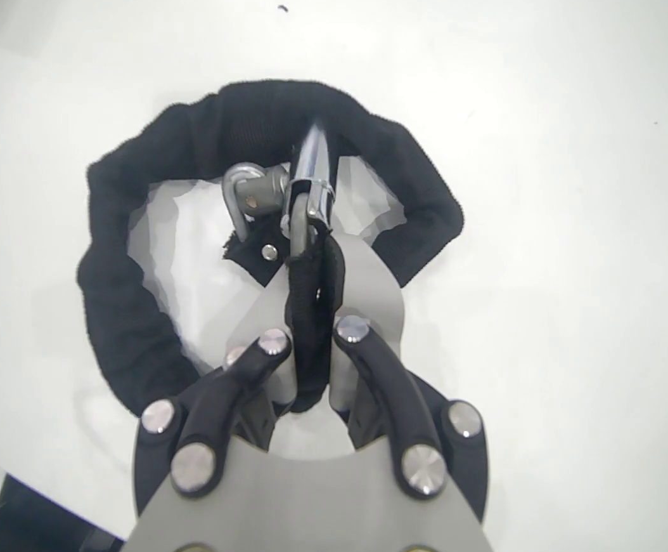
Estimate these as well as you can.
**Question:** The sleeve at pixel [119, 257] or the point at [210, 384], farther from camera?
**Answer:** sleeve at pixel [119, 257]

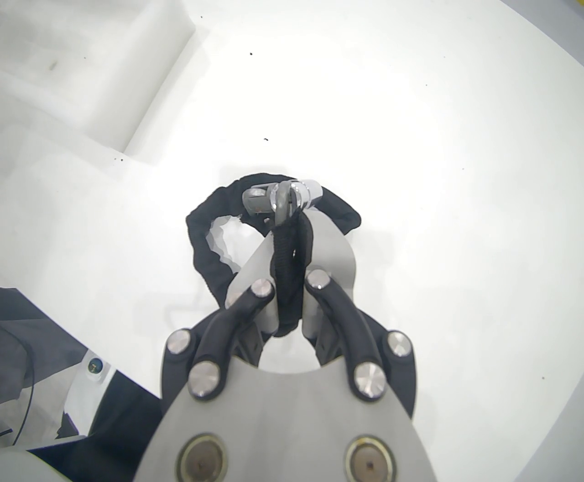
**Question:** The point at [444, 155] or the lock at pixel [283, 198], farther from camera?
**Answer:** point at [444, 155]

